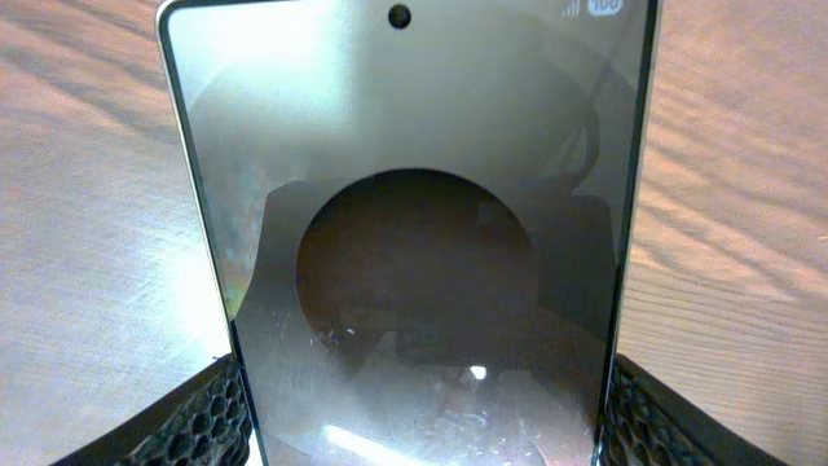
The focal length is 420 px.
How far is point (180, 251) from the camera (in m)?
0.18
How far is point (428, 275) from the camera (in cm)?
8.2
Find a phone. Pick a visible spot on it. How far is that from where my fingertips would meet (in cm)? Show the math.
Where the fingertips would meet: pixel (413, 382), depth ≈ 9.5 cm
Phone: pixel (412, 131), depth ≈ 7.1 cm
Ahead = object depth − fingertip depth = 7.1 − 9.5 = -2.4 cm
Right of the fingertips ≈ 0.0 cm
Down from the fingertips ≈ -5.1 cm
Distance = √(ahead² + right² + down²) = √((-2.4)² + 0.0² + (-5.1)²) = 5.6 cm
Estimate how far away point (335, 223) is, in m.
0.08
